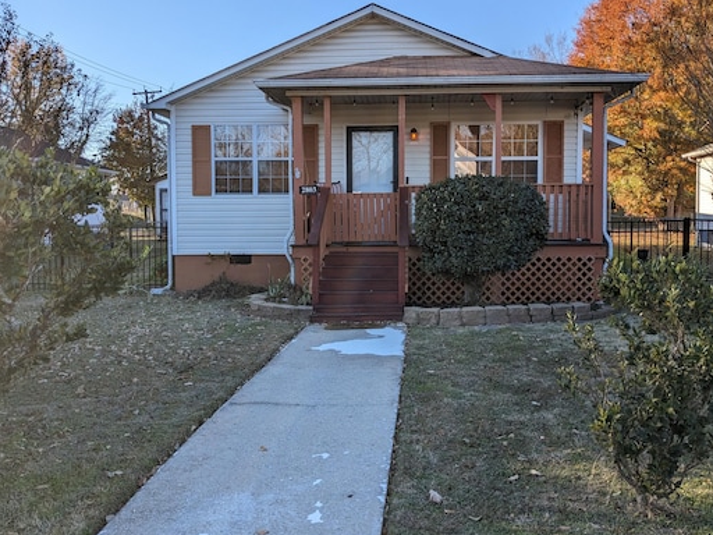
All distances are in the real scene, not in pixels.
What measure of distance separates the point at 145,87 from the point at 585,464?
130 feet

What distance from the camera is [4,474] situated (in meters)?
3.57

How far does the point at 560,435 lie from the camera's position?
4120 millimetres

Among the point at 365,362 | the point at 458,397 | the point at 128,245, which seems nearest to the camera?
the point at 128,245

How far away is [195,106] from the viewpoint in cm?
1129

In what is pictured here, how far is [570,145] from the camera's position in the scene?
1104 centimetres

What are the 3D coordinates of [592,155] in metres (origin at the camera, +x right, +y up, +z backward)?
(3.41, 1.62, -9.24)

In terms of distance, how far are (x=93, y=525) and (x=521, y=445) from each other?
2.42 m

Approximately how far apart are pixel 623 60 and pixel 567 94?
15.2 metres

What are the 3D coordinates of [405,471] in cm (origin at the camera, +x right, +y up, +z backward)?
(27, -112, -358)

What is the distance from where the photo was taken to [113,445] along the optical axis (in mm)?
4023

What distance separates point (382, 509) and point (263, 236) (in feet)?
28.5

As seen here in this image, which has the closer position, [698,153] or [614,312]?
[614,312]

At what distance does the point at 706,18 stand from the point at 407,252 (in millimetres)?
4527

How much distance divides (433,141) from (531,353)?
5766mm

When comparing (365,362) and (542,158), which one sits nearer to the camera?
(365,362)

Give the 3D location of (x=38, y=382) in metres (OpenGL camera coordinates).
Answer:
(-2.75, -0.99, -5.57)

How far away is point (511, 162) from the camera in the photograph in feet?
36.7

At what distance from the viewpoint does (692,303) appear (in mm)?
3044

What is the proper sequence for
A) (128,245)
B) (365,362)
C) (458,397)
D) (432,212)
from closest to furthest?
(128,245)
(458,397)
(365,362)
(432,212)

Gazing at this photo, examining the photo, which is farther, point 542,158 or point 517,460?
point 542,158

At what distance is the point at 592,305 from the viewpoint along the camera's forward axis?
28.7ft

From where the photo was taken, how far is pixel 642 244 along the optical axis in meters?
18.3
